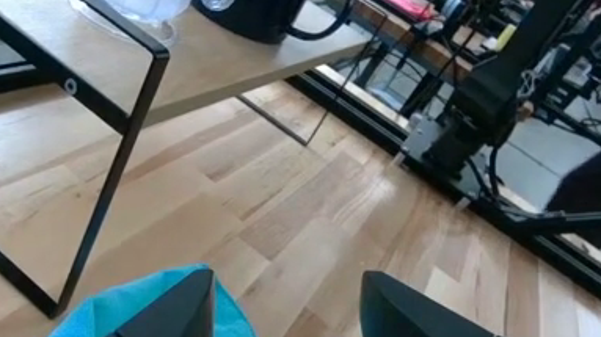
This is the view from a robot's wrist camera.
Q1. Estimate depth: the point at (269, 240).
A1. around 45.9 cm

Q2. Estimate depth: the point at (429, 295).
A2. around 51.8 cm

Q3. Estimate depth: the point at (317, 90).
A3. around 79.6 cm

